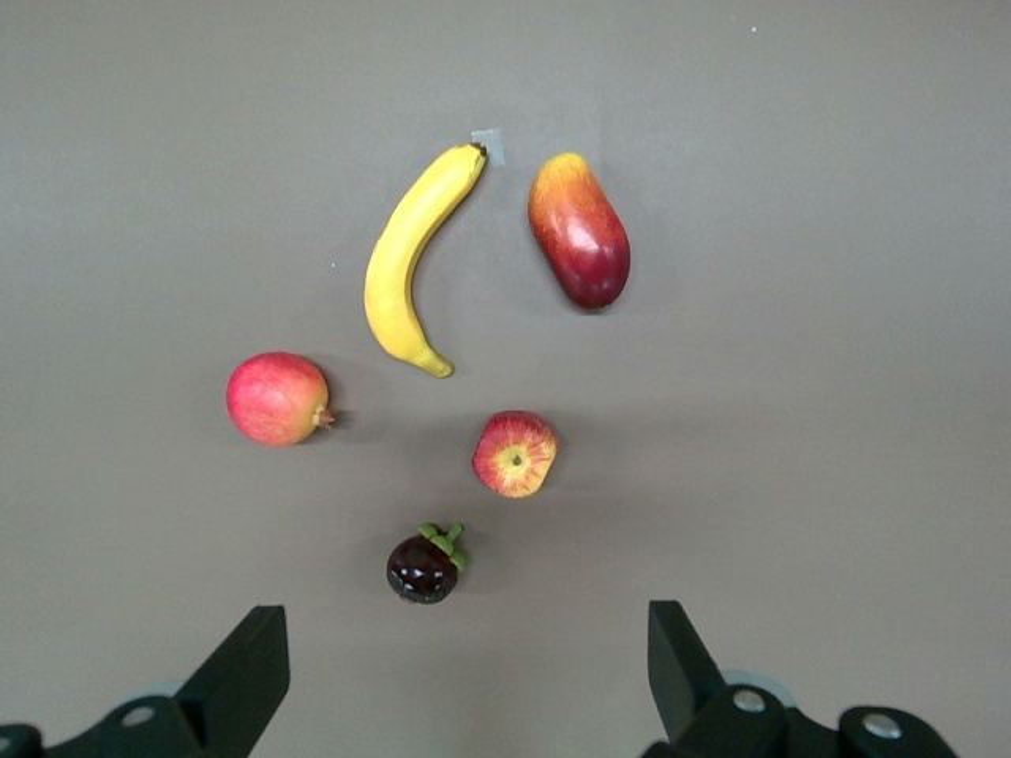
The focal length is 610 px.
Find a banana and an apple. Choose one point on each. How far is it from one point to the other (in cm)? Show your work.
Banana: pixel (447, 180), depth ≈ 47.1 cm
Apple: pixel (517, 446), depth ≈ 48.5 cm
Gap across the image ≈ 21.3 cm
Depth gap = 48.5 − 47.1 = 1.4 cm
Distance = √(gap across the image² + depth gap²) = √(21.3² + 1.4²) = 21.3 cm
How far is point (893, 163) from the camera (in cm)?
49.0
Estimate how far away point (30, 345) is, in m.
0.539
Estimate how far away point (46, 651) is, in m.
0.595
